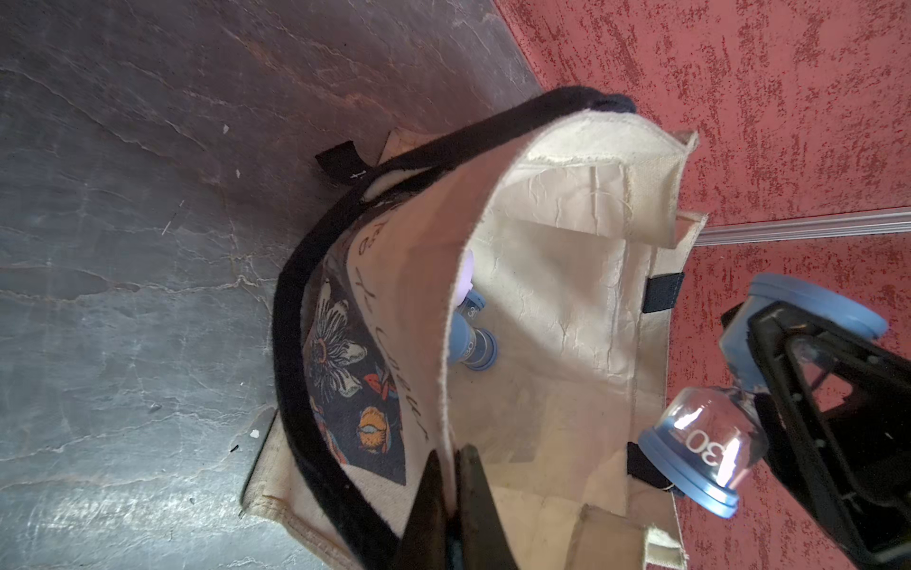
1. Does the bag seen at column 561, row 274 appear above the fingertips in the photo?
Yes.
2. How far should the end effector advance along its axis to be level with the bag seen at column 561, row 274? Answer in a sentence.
Looking down the gripper's axis, the fingertips are behind the bag seen at column 561, row 274 by 26.3 centimeters.
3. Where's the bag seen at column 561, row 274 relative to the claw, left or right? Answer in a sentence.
The bag seen at column 561, row 274 lies to the gripper's right.
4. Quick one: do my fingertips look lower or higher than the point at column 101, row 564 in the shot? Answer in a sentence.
The fingertips are higher in the shot.
